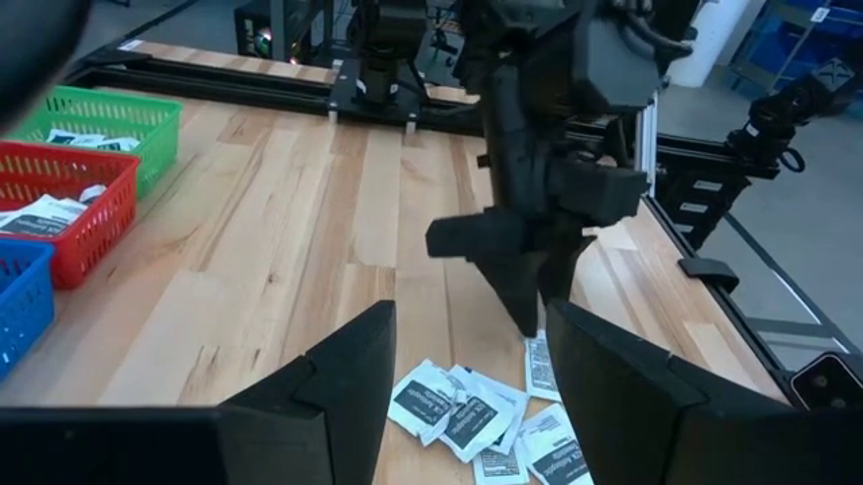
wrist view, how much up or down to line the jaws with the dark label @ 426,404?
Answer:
14.3cm down
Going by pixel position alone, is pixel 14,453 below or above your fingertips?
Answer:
below
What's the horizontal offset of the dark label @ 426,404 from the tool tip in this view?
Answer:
1.6cm left
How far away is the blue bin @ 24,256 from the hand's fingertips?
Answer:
roughly 31.2cm
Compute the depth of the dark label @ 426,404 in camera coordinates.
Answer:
roughly 29.1cm
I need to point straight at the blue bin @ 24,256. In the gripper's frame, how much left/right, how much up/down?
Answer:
26.7cm left, 4.3cm down
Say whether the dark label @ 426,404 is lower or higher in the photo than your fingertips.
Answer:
lower
